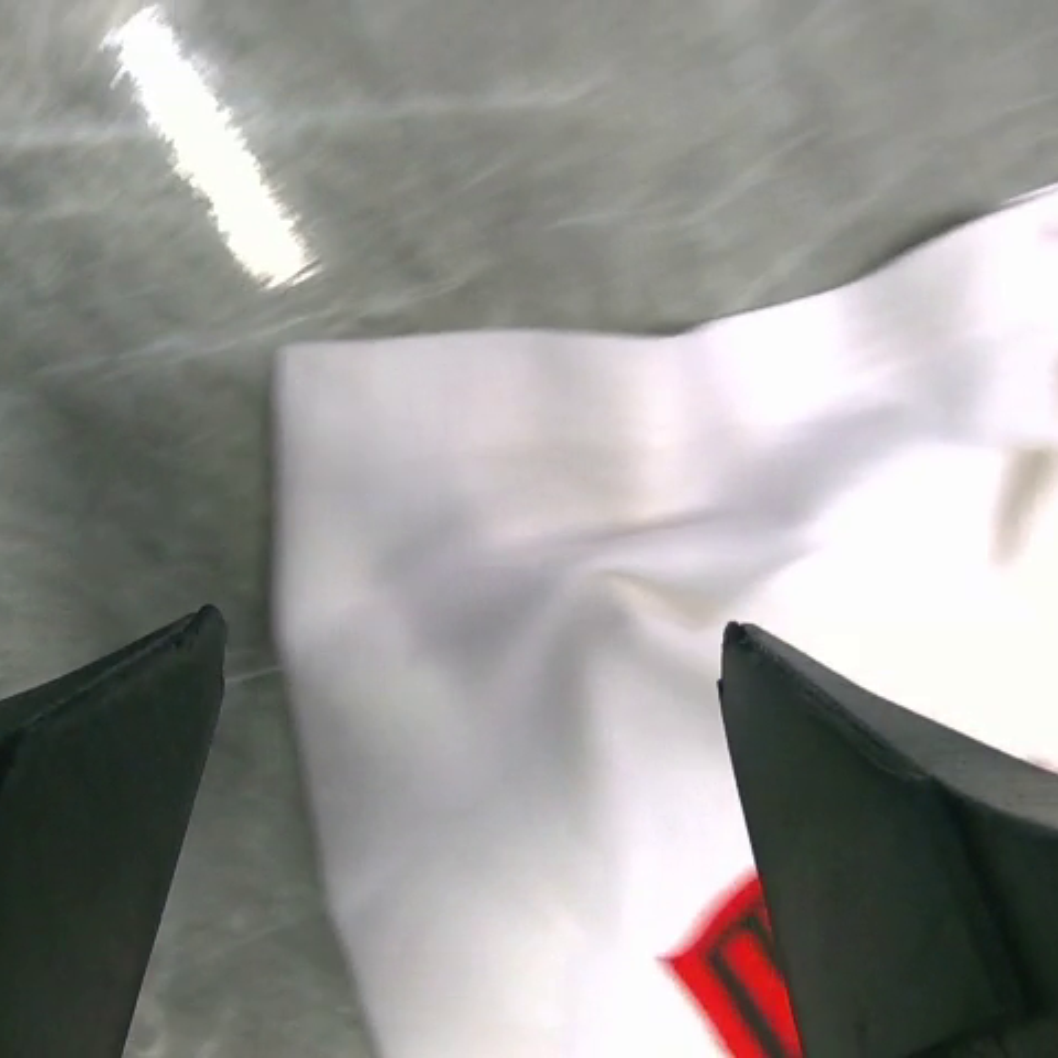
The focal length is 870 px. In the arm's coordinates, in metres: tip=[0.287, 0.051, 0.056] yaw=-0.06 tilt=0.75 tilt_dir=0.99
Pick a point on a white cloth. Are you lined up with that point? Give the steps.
White cloth: pixel (534, 523)
Going straight down, the gripper lands at: (391, 569)
Error right in the image: about 0.034 m
Error up in the image: about 0.008 m
Image right, in the arm's axes = (cos(yaw), sin(yaw)) = (cos(-0.06), sin(-0.06)) = (0.998, -0.060)
Image up, in the arm's axes = (-sin(yaw), cos(yaw)) = (0.060, 0.998)
Move = error right * image right + error up * image up = 0.034 * (0.998, -0.060) + 0.008 * (0.060, 0.998) = (0.034, 0.006) m
Target = tip + move = (0.287, 0.051) + (0.034, 0.006) = (0.321, 0.057) m
Distance to move = sqrt(0.034^2 + 0.006^2) = 0.035 m
Lined up (within 0.02 m)? 0.035 >= 0.02, so no
